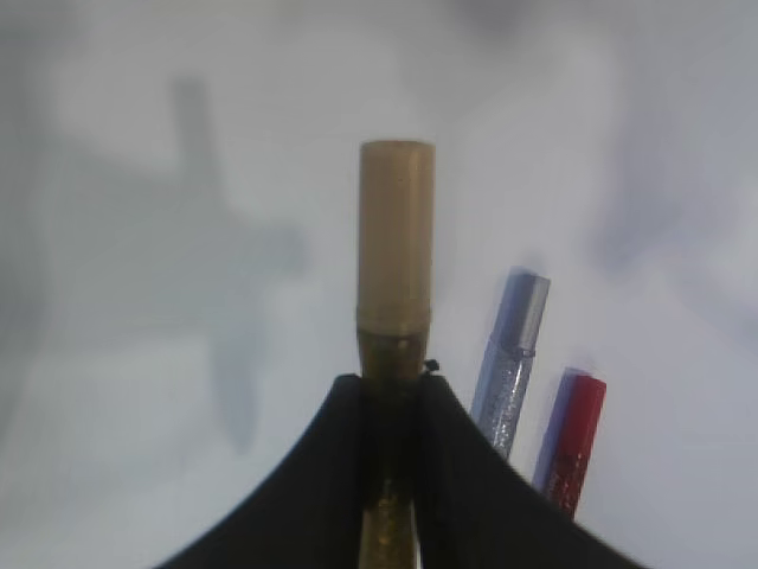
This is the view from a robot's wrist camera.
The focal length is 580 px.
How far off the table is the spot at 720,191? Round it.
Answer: Its height is 0 inches.
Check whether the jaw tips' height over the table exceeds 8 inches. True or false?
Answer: False.
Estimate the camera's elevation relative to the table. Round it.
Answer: The camera is at 9 inches.
